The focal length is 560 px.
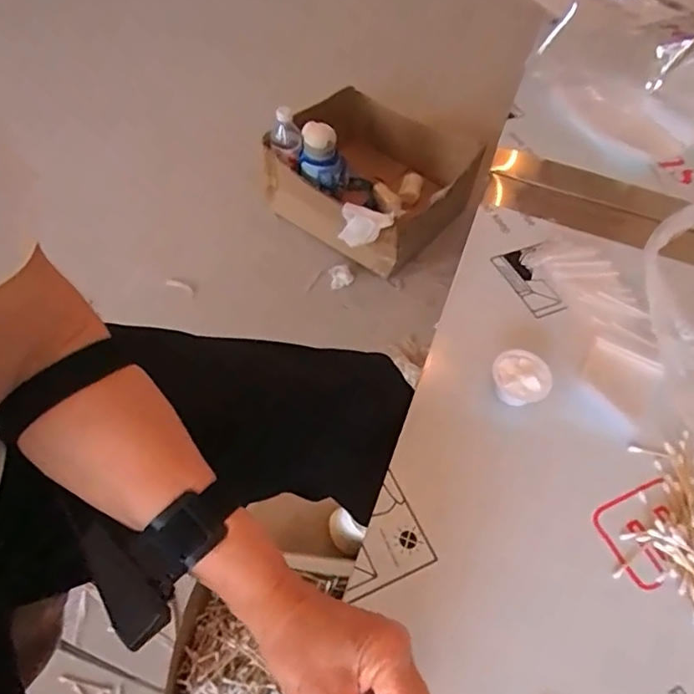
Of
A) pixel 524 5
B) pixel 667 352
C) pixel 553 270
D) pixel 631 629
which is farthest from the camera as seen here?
pixel 524 5

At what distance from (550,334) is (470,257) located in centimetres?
12.2

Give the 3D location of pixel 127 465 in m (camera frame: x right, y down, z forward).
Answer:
(-0.126, 0.068, 0.325)

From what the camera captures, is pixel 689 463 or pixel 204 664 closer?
pixel 689 463

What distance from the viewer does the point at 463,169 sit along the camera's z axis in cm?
137.8

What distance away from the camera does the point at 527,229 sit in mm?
667

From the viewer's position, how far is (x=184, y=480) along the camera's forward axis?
1.089 ft

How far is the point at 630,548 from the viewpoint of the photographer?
45.4cm

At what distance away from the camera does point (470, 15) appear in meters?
1.214

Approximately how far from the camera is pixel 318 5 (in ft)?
5.461

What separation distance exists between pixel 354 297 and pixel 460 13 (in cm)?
68.7

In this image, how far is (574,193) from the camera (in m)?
0.714

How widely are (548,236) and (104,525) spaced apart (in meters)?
0.552

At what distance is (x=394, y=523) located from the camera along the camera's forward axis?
45.4 cm

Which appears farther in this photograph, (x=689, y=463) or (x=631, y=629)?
(x=689, y=463)

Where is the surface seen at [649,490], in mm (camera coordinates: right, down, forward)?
(263, 124, 483)

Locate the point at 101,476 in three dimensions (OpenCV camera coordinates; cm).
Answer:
(-14.0, 7.4, 32.2)

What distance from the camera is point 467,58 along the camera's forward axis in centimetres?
126.1

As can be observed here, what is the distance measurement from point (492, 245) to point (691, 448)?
289mm

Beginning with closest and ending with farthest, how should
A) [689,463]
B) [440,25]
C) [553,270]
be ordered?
[689,463] < [553,270] < [440,25]

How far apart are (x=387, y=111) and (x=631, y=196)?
34.27 inches

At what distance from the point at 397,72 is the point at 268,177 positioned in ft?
1.526

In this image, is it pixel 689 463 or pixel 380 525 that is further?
pixel 689 463
